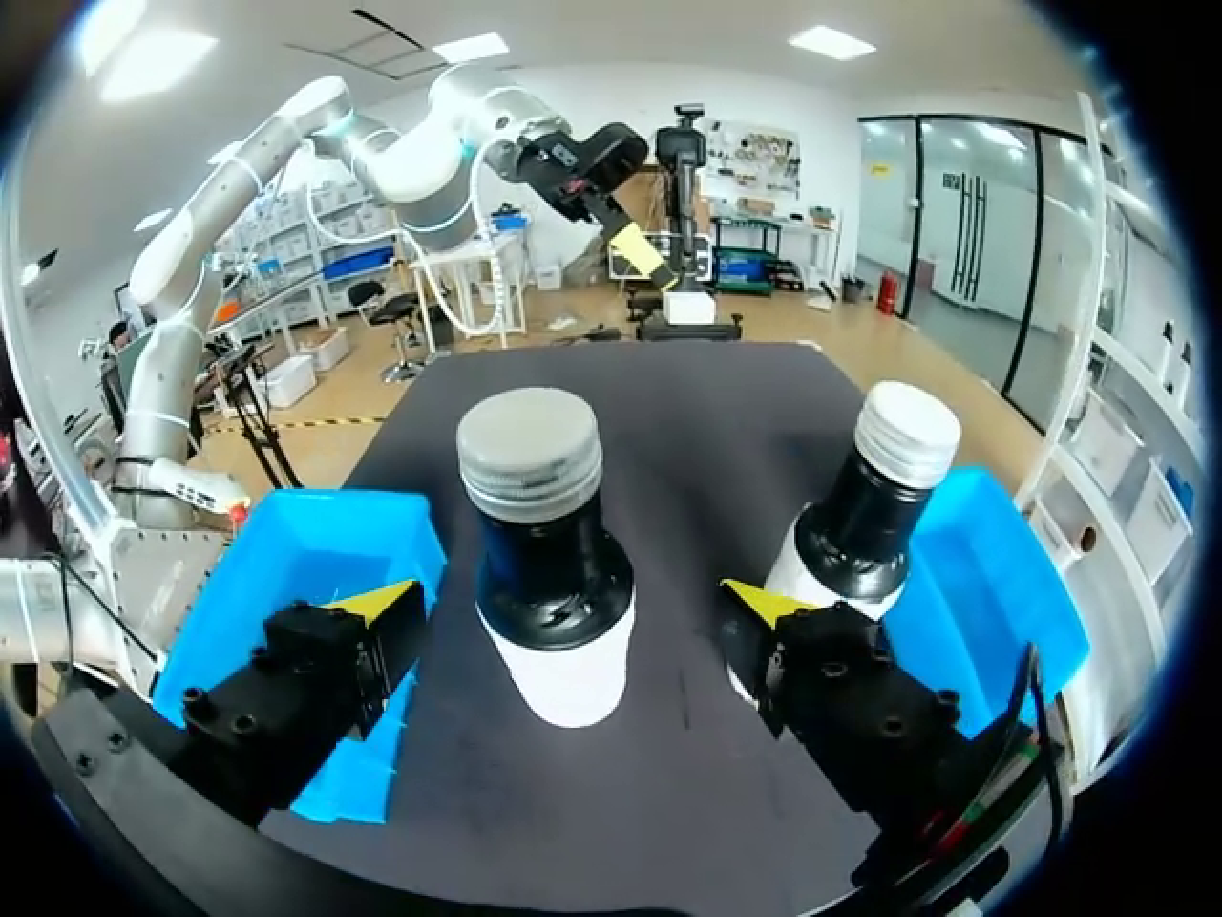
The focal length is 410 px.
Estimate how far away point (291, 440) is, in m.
1.870
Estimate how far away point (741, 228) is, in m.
3.490
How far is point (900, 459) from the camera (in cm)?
10.0
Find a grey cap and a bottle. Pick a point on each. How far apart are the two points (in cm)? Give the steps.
Grey cap: pixel (527, 440), depth ≈ 10.0 cm
Bottle: pixel (554, 591), depth ≈ 12.1 cm
Offset in the image plane ≈ 4.7 cm
Depth offset = 12.1 − 10.0 = 2.1 cm
Straight-line distance = √(offset in the image plane² + depth offset²) = √(4.7² + 2.1²) = 5.1 cm
